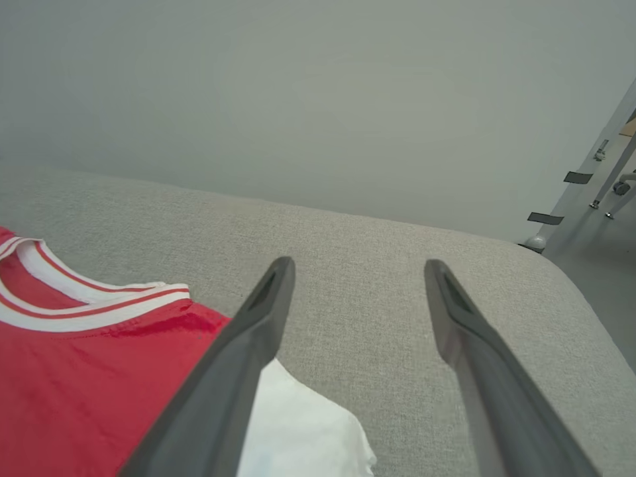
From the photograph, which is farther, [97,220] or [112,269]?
[97,220]

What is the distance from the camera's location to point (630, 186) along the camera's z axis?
1329 mm

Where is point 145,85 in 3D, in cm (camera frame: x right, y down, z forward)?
(-28.8, -25.6, 56.5)

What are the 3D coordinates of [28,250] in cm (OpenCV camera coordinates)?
(-24.5, 1.0, 29.0)

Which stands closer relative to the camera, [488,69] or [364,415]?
[364,415]

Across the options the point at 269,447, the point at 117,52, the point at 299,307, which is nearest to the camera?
the point at 269,447

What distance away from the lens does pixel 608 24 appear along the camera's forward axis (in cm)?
38.0

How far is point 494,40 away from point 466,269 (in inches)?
13.05

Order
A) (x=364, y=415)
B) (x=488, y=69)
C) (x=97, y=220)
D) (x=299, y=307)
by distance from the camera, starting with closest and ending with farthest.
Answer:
(x=364, y=415) → (x=299, y=307) → (x=97, y=220) → (x=488, y=69)

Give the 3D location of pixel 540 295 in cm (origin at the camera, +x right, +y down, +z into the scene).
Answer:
(23.7, 6.1, 32.4)

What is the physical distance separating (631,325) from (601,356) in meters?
0.86

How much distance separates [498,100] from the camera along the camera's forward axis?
0.47 meters

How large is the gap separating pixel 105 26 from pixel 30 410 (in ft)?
1.84

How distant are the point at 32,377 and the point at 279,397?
0.15 meters

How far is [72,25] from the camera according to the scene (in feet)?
1.72

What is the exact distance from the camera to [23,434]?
0.18 meters

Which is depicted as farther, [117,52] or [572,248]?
[572,248]

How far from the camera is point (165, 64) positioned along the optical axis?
53.6cm

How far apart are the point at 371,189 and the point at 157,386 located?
48.5 cm

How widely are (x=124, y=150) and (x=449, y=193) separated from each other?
0.63m

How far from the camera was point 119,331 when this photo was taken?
0.23 m

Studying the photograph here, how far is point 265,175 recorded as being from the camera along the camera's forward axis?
0.63 meters

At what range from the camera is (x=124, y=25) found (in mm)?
509
